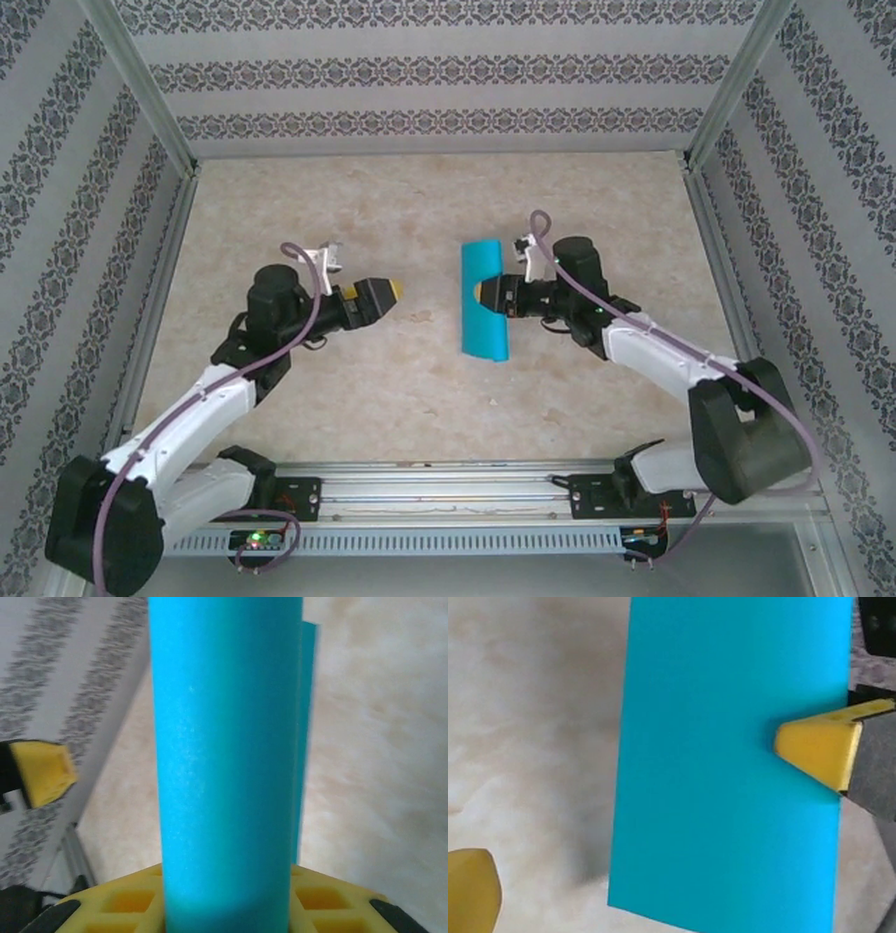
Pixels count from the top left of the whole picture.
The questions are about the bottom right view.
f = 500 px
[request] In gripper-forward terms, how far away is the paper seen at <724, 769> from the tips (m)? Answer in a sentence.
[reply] The gripper's remaining advance to be level with the paper seen at <724, 769> is 0.140 meters.
